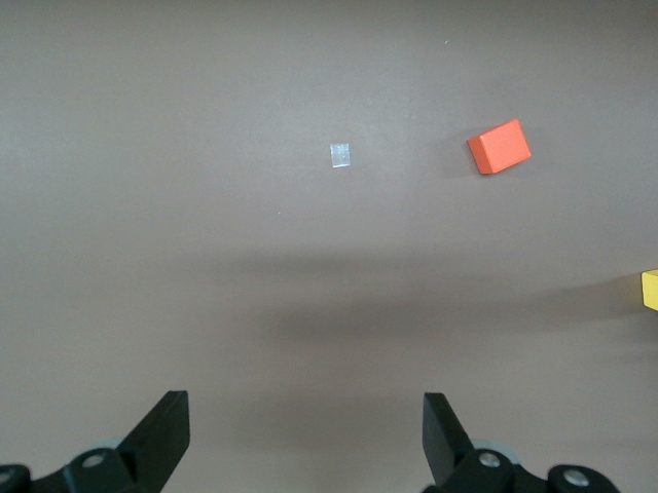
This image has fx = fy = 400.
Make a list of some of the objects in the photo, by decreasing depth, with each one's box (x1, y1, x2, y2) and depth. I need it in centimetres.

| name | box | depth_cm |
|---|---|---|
| clear plastic square | [330, 143, 351, 167] | 52.9 |
| orange block | [468, 119, 532, 174] | 47.6 |

